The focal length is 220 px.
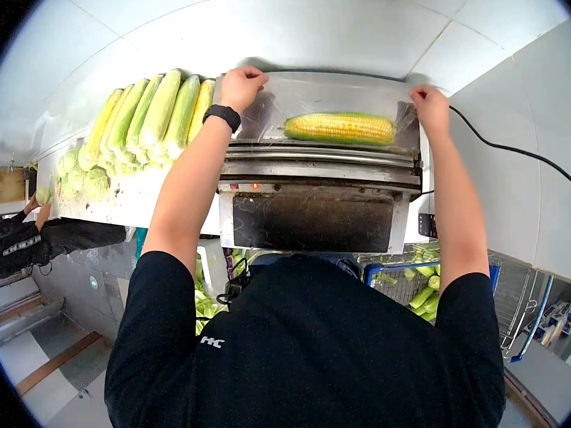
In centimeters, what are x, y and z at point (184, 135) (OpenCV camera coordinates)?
(-23.5, -17.8, 44.1)

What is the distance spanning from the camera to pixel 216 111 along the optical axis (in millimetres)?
334

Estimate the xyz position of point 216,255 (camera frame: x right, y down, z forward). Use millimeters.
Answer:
(-442, 262, 1337)

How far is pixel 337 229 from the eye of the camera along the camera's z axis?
508 millimetres

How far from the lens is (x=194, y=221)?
0.963 feet

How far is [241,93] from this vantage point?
340 mm

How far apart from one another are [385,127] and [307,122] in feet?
0.501

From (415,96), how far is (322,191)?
0.306 metres

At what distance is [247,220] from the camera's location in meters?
0.520

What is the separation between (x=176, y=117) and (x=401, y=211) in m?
0.578

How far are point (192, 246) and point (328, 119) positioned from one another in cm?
32.4

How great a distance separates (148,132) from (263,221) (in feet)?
1.117

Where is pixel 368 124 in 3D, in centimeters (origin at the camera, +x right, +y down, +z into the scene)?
(15.7, -17.2, 37.3)

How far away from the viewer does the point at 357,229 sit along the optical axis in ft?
1.653

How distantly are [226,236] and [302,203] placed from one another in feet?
0.698

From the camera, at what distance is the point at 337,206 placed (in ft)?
1.645

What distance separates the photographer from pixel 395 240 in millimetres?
503

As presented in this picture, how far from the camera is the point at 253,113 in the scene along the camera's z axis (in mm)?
474
